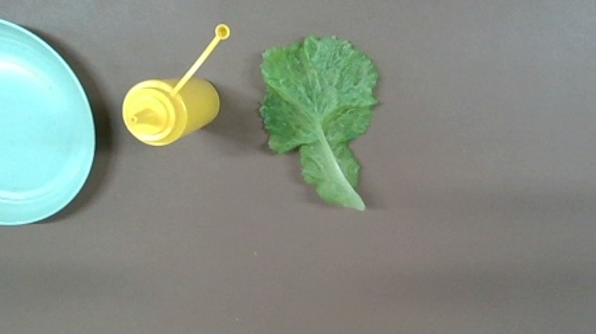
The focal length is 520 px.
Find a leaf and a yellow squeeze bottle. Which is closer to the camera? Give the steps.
Leaf: pixel (320, 81), depth ~ 48.8 cm
Yellow squeeze bottle: pixel (161, 110), depth ~ 36.6 cm
Depths: 36.6 < 48.8
Closer: yellow squeeze bottle
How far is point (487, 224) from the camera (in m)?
0.54
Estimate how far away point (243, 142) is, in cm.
52.2
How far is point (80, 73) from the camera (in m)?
0.50
